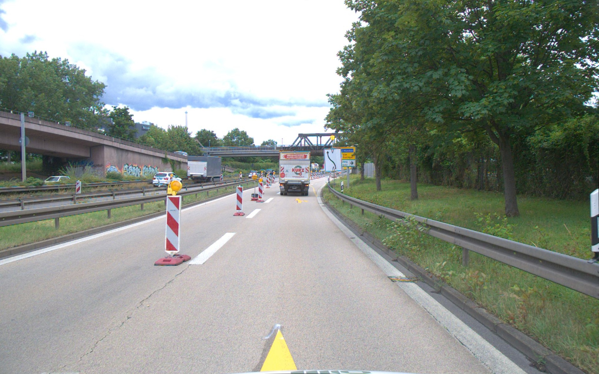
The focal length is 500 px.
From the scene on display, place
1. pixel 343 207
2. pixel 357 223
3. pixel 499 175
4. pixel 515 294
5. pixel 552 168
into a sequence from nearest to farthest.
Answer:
pixel 515 294, pixel 357 223, pixel 552 168, pixel 343 207, pixel 499 175

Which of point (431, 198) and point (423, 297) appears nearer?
point (423, 297)

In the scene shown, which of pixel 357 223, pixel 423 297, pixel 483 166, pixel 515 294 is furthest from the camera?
pixel 483 166

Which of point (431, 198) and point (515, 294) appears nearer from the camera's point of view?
point (515, 294)

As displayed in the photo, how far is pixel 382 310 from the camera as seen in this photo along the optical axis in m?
6.24

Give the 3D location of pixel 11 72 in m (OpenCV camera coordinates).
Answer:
(-42.06, -15.29, 72.21)

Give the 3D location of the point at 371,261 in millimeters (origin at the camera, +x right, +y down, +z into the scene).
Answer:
(1352, 1497, 10132)

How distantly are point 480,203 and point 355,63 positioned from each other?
908 centimetres

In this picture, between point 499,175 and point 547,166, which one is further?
point 499,175

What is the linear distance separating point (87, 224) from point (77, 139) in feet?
173

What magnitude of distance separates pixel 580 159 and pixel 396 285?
14.2 metres

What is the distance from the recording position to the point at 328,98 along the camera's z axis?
55.6 m

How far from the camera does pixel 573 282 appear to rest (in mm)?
5003

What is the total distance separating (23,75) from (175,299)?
80729 mm

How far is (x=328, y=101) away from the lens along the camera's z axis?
185ft

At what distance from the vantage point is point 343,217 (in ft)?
70.9

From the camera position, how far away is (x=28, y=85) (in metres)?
75.3

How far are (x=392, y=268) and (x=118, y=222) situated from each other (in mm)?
11087

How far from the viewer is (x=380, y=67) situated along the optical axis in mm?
13339

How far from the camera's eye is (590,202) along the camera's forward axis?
1776 cm

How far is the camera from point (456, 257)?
28.8 ft

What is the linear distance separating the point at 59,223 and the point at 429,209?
521 inches

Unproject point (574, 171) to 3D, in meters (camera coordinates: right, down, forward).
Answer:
(10.36, -0.45, 19.30)
